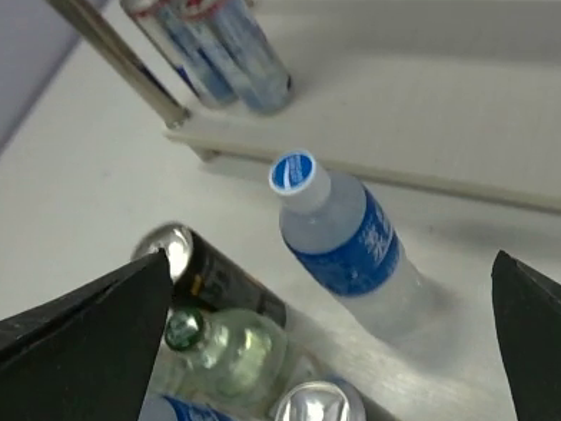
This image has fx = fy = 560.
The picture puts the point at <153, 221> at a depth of 63.7 cm.
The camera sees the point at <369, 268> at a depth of 35.2 cm.
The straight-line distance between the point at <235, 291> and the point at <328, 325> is 10.0 cm.
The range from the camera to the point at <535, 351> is 10.7 cm.
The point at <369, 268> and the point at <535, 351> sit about 24.5 cm from each other.
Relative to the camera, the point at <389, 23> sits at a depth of 53.6 cm.
